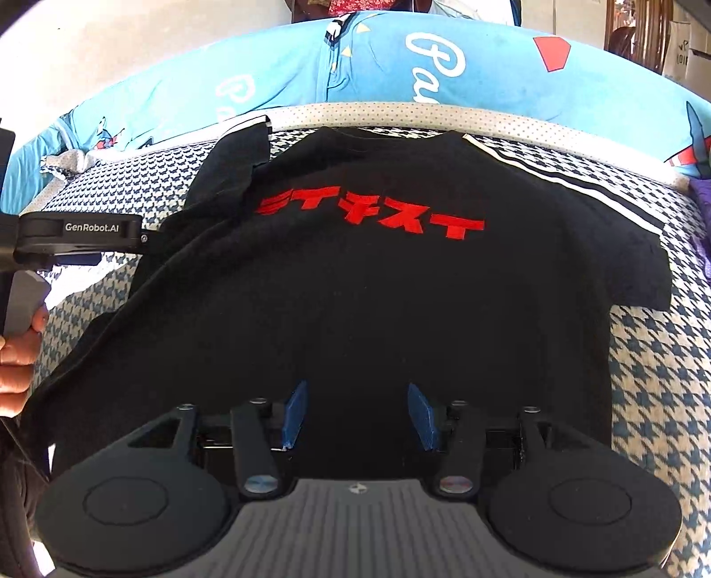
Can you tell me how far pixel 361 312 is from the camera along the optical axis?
219 mm

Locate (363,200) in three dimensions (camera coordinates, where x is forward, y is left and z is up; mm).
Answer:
(286, -6, 97)

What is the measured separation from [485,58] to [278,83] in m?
0.312

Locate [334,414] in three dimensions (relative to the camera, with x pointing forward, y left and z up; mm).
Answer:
(176, 12, -58)

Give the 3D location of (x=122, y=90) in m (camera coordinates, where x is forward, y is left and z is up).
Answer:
(0.463, 0.512, 0.477)

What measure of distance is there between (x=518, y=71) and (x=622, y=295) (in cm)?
34.2

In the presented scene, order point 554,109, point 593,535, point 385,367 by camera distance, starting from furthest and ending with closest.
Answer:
point 554,109 → point 385,367 → point 593,535

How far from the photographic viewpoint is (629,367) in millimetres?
170

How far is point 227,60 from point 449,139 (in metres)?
0.408

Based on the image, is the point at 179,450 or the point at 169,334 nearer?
the point at 179,450

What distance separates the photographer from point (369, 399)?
18.0 centimetres

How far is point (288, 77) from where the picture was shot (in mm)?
414

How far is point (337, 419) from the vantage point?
0.571 ft

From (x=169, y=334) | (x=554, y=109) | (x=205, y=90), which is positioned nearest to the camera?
(x=169, y=334)

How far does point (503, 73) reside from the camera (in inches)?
13.39

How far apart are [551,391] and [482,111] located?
379mm

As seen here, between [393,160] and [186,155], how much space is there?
0.370 m

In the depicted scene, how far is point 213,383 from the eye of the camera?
19.4cm

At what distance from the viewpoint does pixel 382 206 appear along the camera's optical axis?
0.922 ft

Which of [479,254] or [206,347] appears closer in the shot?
[206,347]

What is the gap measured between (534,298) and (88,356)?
0.348 metres

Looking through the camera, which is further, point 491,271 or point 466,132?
point 466,132

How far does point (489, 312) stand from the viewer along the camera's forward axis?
0.682ft
